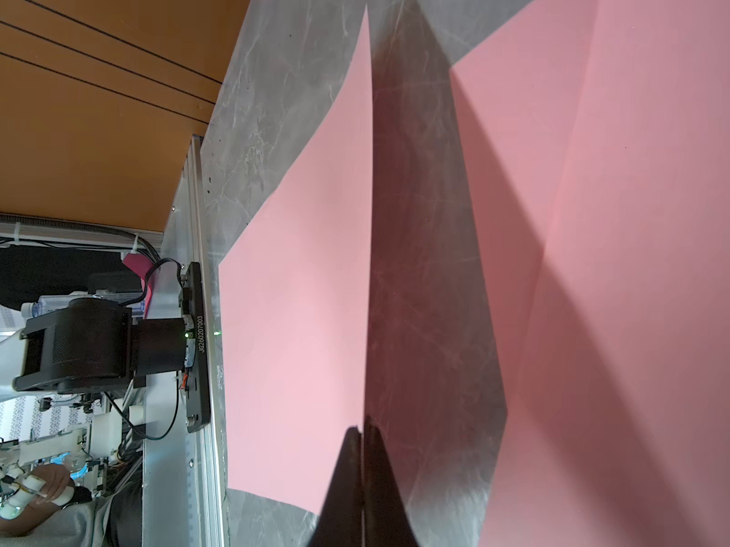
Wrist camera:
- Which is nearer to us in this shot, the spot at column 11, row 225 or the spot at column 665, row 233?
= spot at column 665, row 233
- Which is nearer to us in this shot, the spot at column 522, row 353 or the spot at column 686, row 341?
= spot at column 686, row 341
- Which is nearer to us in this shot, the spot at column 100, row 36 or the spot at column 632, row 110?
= spot at column 632, row 110
